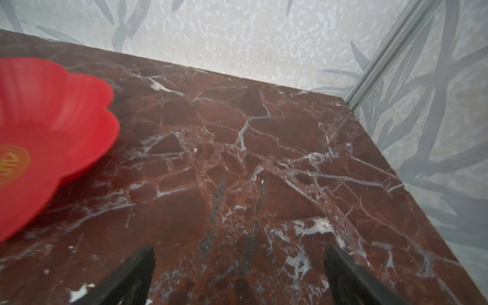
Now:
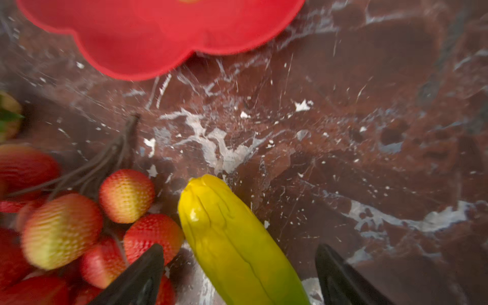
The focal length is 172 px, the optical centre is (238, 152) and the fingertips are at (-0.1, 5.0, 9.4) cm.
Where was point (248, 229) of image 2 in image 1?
out of view
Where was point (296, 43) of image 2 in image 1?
[90, 221]
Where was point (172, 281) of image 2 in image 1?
out of view
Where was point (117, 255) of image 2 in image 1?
out of view
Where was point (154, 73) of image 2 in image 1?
out of view
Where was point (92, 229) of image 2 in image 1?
out of view
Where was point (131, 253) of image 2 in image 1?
out of view
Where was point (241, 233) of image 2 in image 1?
out of view
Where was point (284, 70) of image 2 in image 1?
[67, 253]
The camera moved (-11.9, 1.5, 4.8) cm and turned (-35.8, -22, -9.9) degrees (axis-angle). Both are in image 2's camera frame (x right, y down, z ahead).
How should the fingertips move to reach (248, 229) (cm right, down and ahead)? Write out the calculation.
Same point in image 1: out of view, so can't triangulate
Depth ≈ 10.3 cm
Right of the camera ≈ 0.6 cm
Down from the camera ≈ 4.3 cm
From the fingertips = (right, down, depth) - fingertips = (0.6, 4.3, 10.3) - (-0.1, 5.0, 9.4) = (0.7, -0.7, 0.9) cm
Between the fingers? maybe
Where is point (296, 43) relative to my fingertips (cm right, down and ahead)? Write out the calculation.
Same point in image 1: (90, 221)
Lens distortion: small
With the camera's turn undone = (90, 221) rotated by (35.8, 22, 9.9) degrees = (182, 90)
Disparity in x = 182 - 296 = -114 px
Pixels from centre = 182 - 238 = -56 px
Depth = (focal length · move right - pixels from centre · move ahead) / disparity = (172 · (-11.9) - (-56) · 4.8) / (-114) = (-2046.8 - (-268.8)) / (-114) = -1778 / (-114) = 15.6 cm
Right of the camera ≈ 5.3 cm
Down from the camera ≈ -9.3 cm
From the fingertips = (right, down, depth) - fingertips = (5.3, -9.3, 15.6) - (-0.1, 5.0, 9.4) = (5.4, -14.3, 6.2) cm
Between the fingers? no
